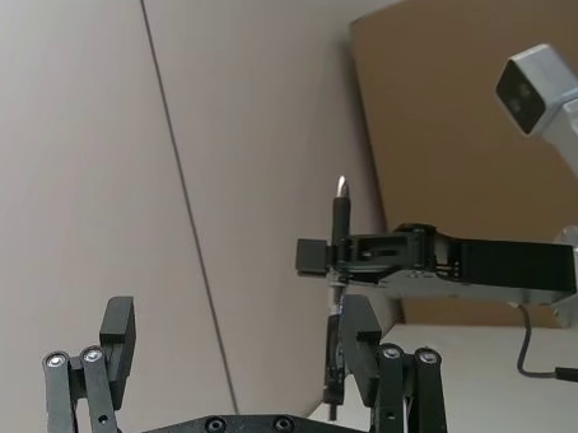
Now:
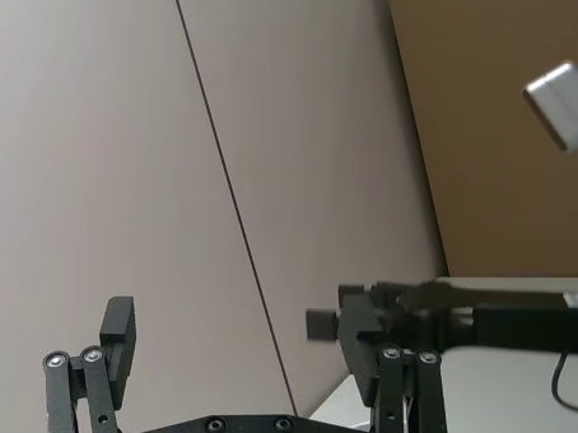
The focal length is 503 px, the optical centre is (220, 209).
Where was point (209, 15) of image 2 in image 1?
[179, 44]
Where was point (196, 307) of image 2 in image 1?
[148, 339]
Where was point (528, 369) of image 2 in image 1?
[484, 417]
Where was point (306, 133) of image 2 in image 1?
[269, 169]
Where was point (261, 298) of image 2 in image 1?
[217, 334]
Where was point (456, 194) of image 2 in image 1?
hidden
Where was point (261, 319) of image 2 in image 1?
[216, 356]
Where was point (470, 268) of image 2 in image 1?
[424, 313]
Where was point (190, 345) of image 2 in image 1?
[139, 380]
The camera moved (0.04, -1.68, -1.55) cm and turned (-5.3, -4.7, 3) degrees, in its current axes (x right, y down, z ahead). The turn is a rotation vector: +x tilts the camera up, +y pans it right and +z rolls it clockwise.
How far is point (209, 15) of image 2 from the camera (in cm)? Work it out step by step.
Same point in image 1: (179, 44)
Lens distortion: small
Without the rotation = (179, 44) rotated by (5.3, 4.7, -3) degrees = (210, -7)
Disparity in y = -7 − 15 = -22 px
Pixels from centre = -7 − 209 = -216 px
Depth = (focal length × move down − pixels from centre × move ahead) / disparity = (503 × (-1.68) − (-216) × (-1.55)) / (-22) = (-845.04 − 334.8) / (-22) = -1179.84 / (-22) = 53.6 cm
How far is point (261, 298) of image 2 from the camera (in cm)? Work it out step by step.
Same point in image 1: (217, 334)
Lens distortion: small
Without the rotation = (217, 334) rotated by (5.3, 4.7, -3) degrees = (263, 285)
Disparity in y = 285 − 298 = -13 px
Pixels from centre = 285 − 209 = 76 px
Depth = (focal length × move down − pixels from centre × move ahead) / disparity = (503 × (-1.68) − 76 × (-1.55)) / (-13) = (-845.04 − (-117.8)) / (-13) = -727.24 / (-13) = 55.9 cm
